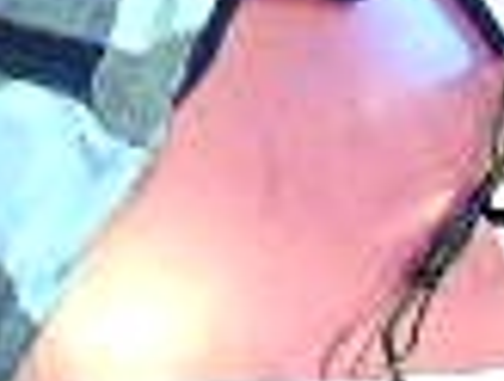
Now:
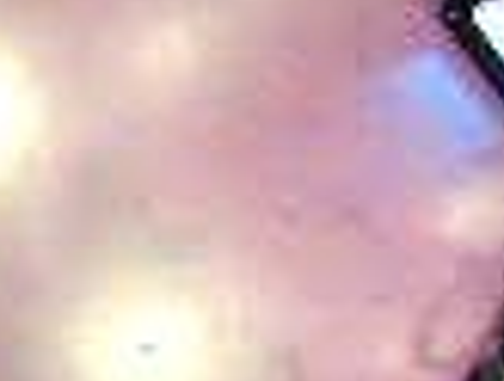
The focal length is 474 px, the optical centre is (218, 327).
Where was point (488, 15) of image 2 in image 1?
out of view
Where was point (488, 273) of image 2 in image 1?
[454, 152]
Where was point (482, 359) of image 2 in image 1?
[447, 218]
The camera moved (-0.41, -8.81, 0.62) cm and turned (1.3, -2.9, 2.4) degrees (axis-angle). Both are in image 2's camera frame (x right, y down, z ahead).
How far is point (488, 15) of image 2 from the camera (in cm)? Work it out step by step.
In image 1: out of view, so can't triangulate
Depth ~ 28.9 cm
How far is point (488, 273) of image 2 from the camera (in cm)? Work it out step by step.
In image 1: (454, 152)
Lens distortion: too large to triangulate
Depth ~ 29.0 cm
